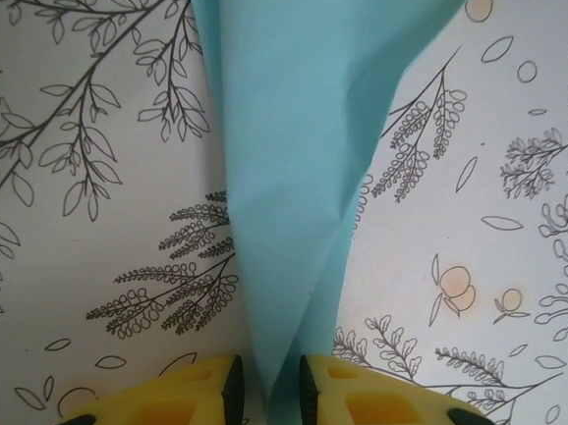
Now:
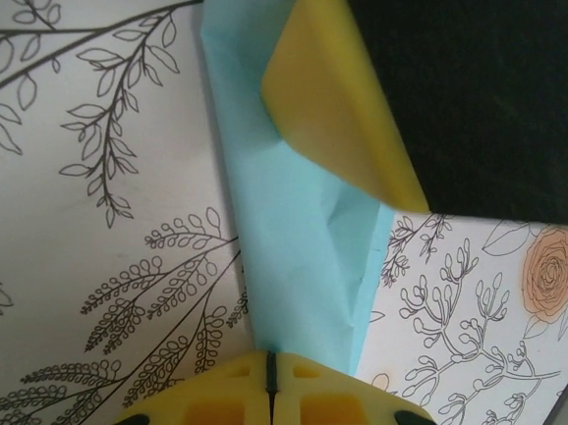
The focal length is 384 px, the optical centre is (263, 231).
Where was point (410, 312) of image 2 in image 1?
[551, 232]
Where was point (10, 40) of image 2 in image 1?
out of view
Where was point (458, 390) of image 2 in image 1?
out of view
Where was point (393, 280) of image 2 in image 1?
[535, 192]
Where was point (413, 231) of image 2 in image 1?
[561, 145]
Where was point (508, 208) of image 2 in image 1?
moved
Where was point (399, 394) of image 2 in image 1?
[531, 317]
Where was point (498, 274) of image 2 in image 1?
out of view
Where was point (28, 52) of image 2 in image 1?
out of view
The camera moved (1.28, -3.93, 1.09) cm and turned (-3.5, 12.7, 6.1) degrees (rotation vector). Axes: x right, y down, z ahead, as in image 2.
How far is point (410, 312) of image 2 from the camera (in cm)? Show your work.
In image 1: (551, 232)
Lens distortion: small
With the camera's turn undone = (551, 232) rotated by (3.5, -12.7, -6.1) degrees = (434, 187)
Shift in y = 187 − 312 = -125 px
Pixels from centre = 187 − 231 = -44 px
Depth = (focal length × move down − pixels from centre × move ahead) ÷ shift = (384 × (-3.93) − (-44) × 1.09) ÷ (-125) = (-1509.12 − (-47.96)) ÷ (-125) = -1461.16 ÷ (-125) = 11.7 cm
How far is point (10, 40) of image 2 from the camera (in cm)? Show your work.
In image 1: out of view, so can't triangulate
Estimated depth ≈ 6.5 cm
